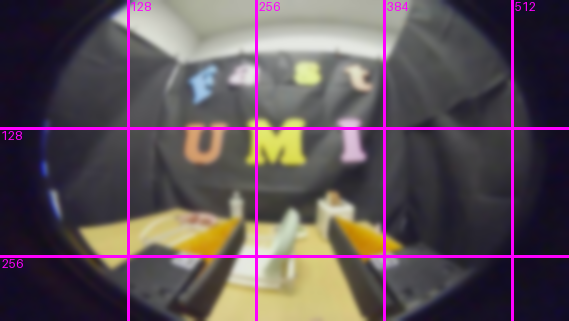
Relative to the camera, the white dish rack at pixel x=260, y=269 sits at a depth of 347mm.
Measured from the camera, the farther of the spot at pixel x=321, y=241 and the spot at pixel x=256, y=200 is the spot at pixel x=256, y=200.
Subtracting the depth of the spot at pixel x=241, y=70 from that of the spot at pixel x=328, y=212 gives -471mm.
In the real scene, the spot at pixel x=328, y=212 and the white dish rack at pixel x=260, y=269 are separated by 350mm, point to point.
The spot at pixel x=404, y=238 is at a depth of 754mm.
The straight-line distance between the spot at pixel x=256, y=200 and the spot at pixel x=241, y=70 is 1076mm.
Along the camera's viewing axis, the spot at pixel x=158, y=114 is 949mm out.
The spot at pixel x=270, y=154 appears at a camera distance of 983mm.
